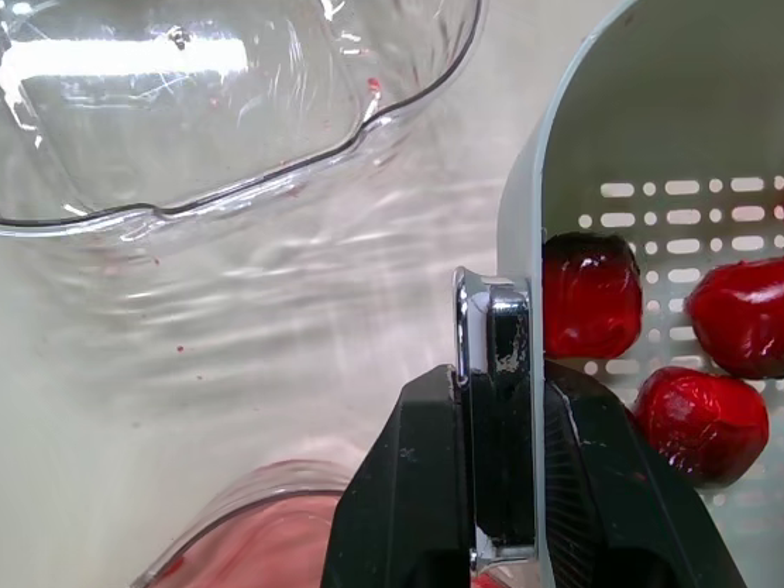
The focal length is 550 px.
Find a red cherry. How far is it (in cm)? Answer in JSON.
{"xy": [759, 315], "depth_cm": 11.2}
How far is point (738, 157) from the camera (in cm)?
12.4
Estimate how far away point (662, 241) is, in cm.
12.7
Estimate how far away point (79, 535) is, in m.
0.17
